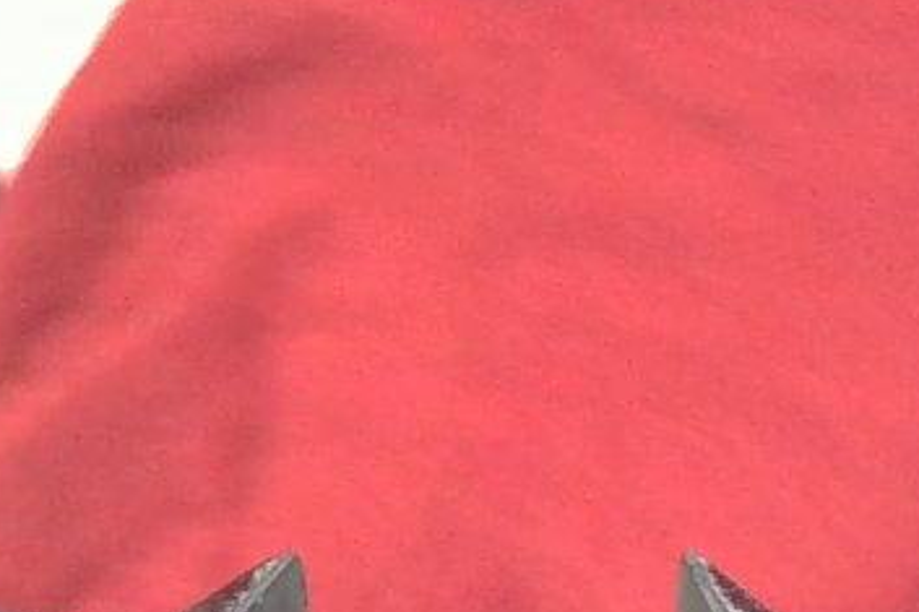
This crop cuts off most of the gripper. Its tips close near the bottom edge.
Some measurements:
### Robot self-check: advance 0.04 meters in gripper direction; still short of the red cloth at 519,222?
Yes.

